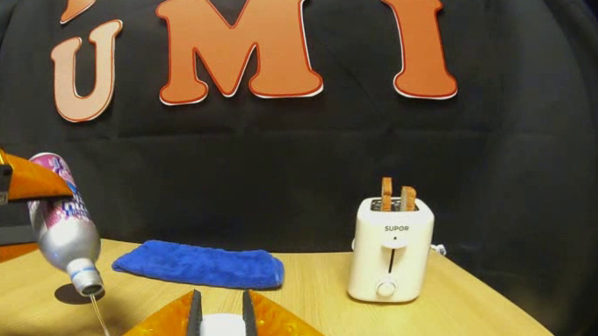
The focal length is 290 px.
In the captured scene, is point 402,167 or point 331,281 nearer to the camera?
point 331,281

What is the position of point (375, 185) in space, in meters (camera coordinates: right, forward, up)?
(0.157, 0.557, -0.039)

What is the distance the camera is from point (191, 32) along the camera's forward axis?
0.542 m

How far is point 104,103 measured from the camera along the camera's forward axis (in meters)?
0.568

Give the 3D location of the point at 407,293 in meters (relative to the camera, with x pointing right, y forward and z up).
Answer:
(0.174, 0.356, -0.200)

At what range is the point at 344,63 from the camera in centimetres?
51.6

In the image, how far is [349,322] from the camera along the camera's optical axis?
1.078 feet

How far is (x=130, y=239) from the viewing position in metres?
0.600

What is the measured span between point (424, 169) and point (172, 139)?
54.1cm

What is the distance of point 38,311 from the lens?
22.7cm

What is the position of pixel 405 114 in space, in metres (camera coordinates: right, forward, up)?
(0.215, 0.520, 0.115)

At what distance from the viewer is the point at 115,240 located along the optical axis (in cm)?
60.5

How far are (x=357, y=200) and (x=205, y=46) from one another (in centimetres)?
49.1

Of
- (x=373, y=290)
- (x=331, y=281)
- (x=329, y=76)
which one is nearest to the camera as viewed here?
(x=373, y=290)

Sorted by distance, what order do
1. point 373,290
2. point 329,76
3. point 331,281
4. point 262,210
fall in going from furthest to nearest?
1. point 262,210
2. point 329,76
3. point 331,281
4. point 373,290

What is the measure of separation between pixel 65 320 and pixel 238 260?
343 millimetres

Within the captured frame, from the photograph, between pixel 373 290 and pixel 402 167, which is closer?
pixel 373 290

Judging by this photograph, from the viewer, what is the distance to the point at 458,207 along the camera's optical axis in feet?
1.765

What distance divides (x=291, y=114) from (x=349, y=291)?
1.241ft

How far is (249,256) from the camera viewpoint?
1.740 ft

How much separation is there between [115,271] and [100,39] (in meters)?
0.693

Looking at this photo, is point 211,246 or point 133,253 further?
point 211,246

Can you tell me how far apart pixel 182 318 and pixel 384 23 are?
24.30 inches
